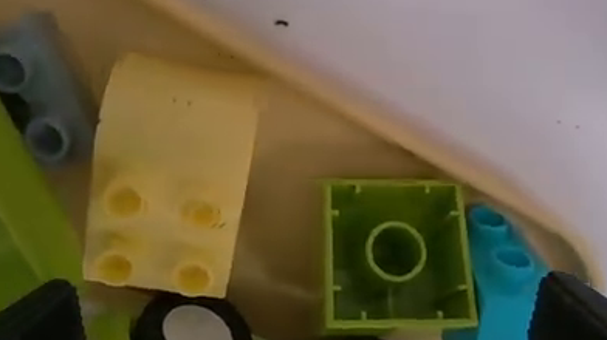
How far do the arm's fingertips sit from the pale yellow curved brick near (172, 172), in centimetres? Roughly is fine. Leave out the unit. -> 4
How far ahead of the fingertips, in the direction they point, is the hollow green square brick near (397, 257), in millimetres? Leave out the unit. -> 38
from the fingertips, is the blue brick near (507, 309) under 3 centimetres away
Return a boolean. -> False
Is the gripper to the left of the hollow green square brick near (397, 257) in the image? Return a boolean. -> True
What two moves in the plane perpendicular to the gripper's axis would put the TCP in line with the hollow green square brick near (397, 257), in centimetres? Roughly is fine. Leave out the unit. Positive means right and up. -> [2, -2]
